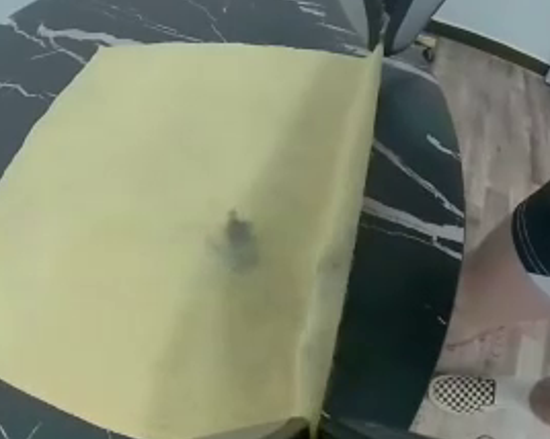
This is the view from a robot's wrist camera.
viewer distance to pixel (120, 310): 15cm
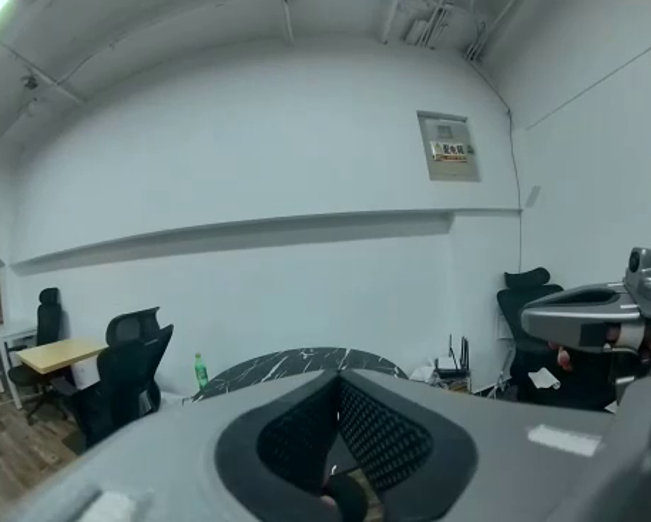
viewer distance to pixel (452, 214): 134cm
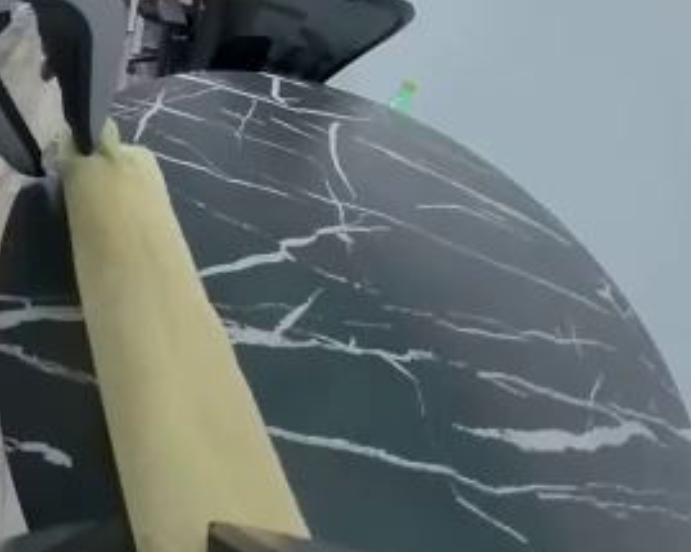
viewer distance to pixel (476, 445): 21cm
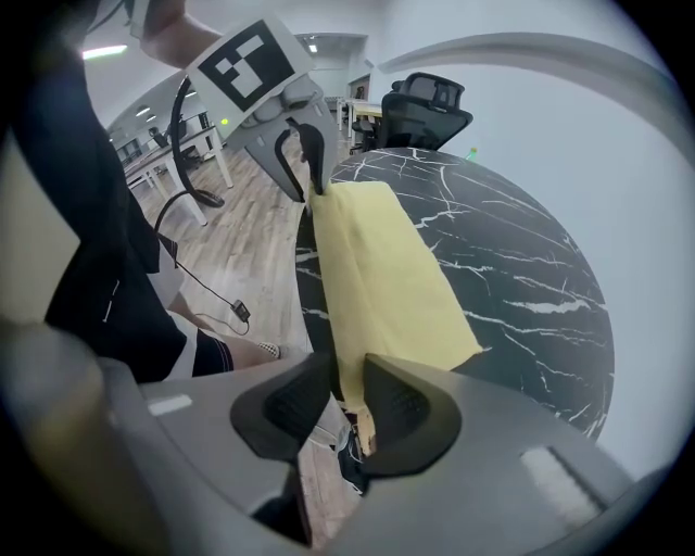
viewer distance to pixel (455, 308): 14cm
